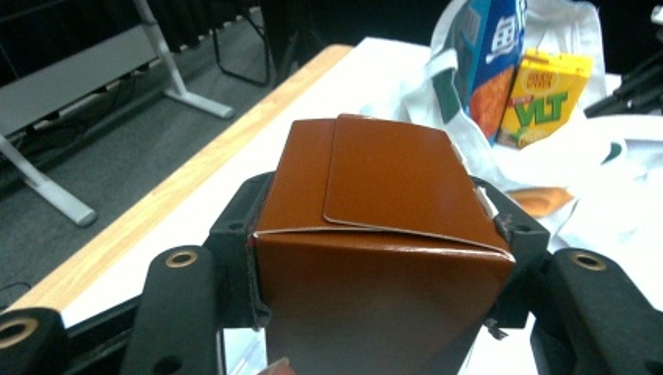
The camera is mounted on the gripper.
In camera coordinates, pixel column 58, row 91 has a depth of 144.4 cm.
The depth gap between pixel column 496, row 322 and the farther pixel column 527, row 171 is 22.6 cm.
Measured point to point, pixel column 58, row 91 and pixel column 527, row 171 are 180.6 cm apart.
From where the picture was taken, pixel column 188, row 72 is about 202.0 cm away.
